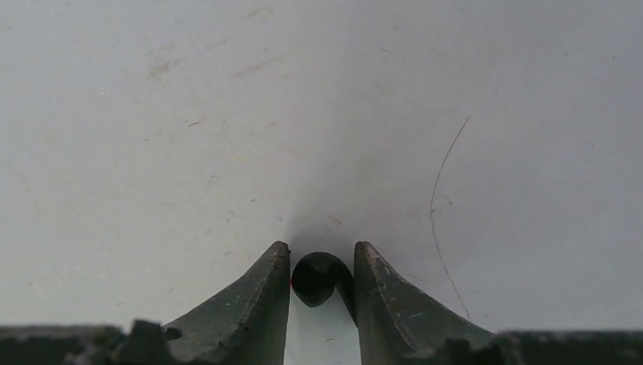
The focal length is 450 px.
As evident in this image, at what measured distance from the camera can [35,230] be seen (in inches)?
5.93

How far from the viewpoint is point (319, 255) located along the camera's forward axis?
0.15 metres

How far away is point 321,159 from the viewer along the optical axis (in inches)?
5.92

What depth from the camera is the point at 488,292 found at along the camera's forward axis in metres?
0.15

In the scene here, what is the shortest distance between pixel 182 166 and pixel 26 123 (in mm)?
56

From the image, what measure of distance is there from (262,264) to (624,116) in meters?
0.13

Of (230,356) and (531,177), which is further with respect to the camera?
(531,177)

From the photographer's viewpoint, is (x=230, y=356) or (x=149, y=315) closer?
(x=230, y=356)

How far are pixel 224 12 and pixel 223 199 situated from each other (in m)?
0.06

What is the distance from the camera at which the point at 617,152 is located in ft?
0.49

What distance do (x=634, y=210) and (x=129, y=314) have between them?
0.17 meters

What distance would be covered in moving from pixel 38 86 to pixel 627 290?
0.21 metres

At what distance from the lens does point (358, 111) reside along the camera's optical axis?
0.15 metres

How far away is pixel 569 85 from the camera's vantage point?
15.1cm

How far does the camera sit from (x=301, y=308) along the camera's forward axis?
152mm

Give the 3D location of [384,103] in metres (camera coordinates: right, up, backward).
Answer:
(0.021, 0.026, -0.151)

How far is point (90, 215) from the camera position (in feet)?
0.49

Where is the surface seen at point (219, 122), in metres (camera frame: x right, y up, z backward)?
(-0.034, 0.020, -0.151)

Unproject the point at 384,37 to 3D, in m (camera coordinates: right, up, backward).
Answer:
(0.021, 0.049, -0.152)

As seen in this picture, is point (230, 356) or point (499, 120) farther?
point (499, 120)

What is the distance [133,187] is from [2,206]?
1.81 inches
